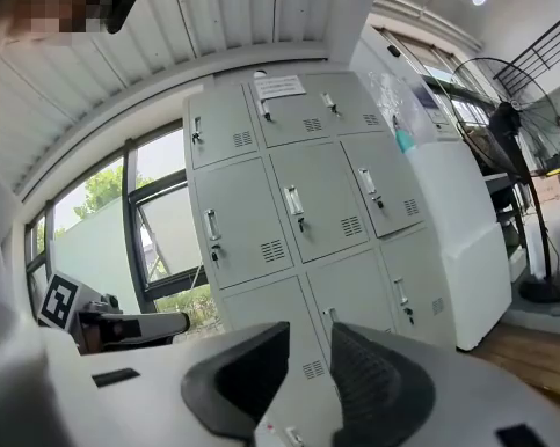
How far back from the lens is the surface at (289, 171)? In m, please. A rough figure will do. Just the number.
0.64
Which is closer: the surface at (321, 303), the surface at (155, 159)?
surface at (321, 303)
Can you estimate how far the surface at (162, 210) is from the surface at (321, 303)? In m, please. A rough figure will do. Just the number.
1.52
Could you work out the distance between the surface at (191, 310) and the surface at (155, 159)? In m, please. A rough figure will do. Just the number.
1.44
